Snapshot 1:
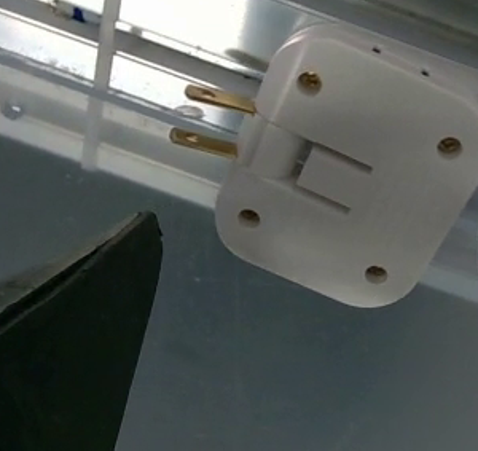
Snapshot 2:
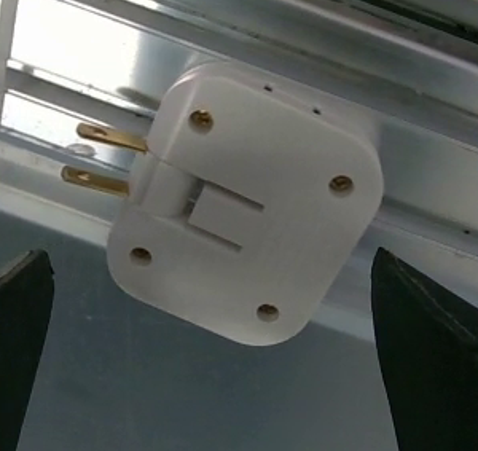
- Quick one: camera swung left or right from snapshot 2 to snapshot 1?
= left
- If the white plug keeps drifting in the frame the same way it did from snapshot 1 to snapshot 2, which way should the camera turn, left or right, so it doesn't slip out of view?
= left
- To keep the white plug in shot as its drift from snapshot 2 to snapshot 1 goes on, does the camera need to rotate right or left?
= right
